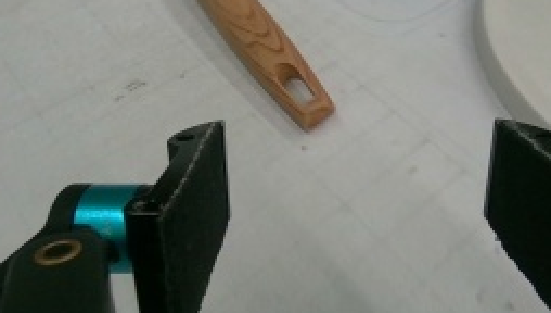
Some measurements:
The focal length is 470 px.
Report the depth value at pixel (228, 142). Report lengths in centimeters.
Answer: Estimated at 19.7 cm.
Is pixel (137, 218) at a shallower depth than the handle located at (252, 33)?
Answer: yes
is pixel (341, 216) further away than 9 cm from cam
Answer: yes
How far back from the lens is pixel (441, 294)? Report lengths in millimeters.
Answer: It's roughly 156 mm from the lens.
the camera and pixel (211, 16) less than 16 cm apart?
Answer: no
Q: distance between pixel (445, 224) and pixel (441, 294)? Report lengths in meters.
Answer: Roughly 0.026 m.
